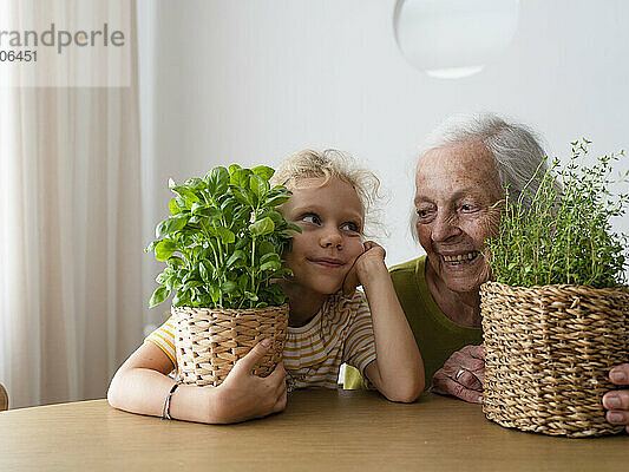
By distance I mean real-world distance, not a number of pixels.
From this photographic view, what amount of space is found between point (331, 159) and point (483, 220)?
0.32 metres

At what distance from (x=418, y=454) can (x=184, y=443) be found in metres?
0.28

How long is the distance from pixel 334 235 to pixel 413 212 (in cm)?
48

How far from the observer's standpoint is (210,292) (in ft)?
3.16

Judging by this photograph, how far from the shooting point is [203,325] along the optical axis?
963 mm

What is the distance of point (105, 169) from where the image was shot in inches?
106

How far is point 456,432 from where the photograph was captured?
91cm

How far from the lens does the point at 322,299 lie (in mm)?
1289

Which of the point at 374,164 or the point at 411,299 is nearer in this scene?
the point at 411,299

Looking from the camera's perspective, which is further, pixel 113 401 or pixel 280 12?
pixel 280 12

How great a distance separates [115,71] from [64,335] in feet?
3.39

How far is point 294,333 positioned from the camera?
1246 mm

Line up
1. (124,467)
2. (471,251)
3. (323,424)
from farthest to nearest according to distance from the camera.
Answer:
(471,251) > (323,424) > (124,467)

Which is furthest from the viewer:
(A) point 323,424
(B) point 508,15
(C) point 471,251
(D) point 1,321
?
(B) point 508,15

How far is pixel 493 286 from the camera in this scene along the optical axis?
911mm

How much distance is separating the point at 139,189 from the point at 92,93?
0.42m

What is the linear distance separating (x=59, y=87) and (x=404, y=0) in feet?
4.40

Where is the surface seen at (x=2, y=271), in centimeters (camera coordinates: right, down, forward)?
(-98, 11, 223)

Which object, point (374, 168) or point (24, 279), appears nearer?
point (24, 279)

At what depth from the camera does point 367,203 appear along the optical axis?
1.45 metres

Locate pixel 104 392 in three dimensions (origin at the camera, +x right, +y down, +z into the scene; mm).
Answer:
(-771, 574, 2609)

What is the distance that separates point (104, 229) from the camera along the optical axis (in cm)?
267

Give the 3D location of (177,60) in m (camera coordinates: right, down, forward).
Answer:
(-0.59, -0.76, 3.08)
